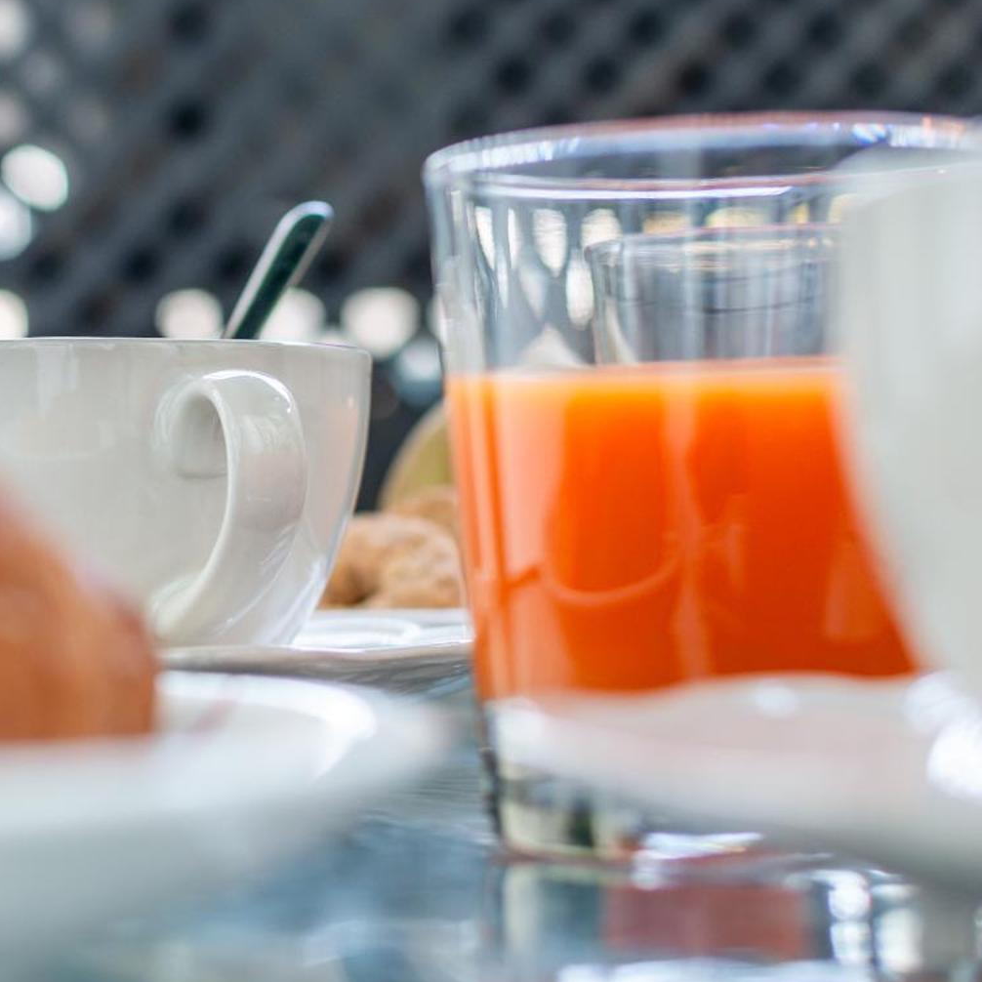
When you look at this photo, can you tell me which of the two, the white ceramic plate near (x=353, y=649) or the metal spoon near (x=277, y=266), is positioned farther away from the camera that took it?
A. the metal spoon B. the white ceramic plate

A.

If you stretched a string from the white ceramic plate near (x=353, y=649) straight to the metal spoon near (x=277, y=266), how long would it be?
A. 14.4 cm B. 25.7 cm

A.

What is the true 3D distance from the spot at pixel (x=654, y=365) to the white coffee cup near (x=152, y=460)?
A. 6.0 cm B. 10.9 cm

B.

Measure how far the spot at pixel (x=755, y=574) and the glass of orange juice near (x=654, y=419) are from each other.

2.5 cm

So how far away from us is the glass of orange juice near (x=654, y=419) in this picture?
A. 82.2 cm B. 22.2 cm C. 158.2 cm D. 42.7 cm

D.

